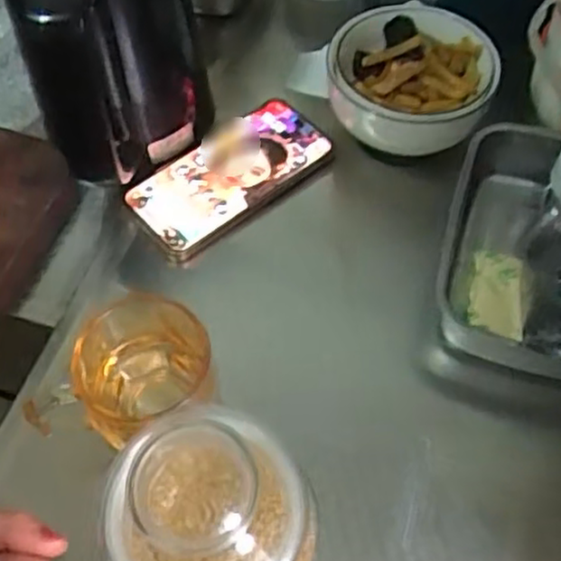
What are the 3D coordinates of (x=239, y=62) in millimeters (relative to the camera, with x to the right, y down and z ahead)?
(-38, -203, 659)

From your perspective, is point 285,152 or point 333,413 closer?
point 285,152

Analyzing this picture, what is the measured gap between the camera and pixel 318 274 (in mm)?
1044

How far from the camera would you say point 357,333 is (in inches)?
42.69

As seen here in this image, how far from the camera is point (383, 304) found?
1062 mm

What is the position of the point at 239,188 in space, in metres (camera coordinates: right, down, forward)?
(-0.031, -0.070, 0.538)

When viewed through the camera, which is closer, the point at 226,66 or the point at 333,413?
the point at 226,66

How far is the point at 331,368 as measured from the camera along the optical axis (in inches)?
43.43

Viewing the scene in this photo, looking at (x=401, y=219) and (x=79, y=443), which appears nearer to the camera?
(x=79, y=443)

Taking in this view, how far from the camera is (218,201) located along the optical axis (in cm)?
53.6

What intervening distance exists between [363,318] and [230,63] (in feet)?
1.715

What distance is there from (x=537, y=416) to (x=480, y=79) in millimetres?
253

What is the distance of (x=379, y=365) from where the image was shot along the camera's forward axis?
3.535ft

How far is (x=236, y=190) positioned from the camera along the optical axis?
537 mm

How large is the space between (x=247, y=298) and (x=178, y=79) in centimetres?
47.0

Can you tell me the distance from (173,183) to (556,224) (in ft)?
0.909

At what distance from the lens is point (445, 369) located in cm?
50.2

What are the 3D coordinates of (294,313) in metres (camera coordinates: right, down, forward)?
(0.022, 0.049, 1.075)

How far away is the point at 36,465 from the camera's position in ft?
1.491

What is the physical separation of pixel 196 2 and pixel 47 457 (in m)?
0.423

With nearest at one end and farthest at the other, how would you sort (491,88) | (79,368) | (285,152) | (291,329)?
(79,368) → (491,88) → (285,152) → (291,329)

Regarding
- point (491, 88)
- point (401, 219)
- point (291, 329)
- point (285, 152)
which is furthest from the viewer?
point (291, 329)

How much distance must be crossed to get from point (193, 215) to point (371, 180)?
0.166 meters
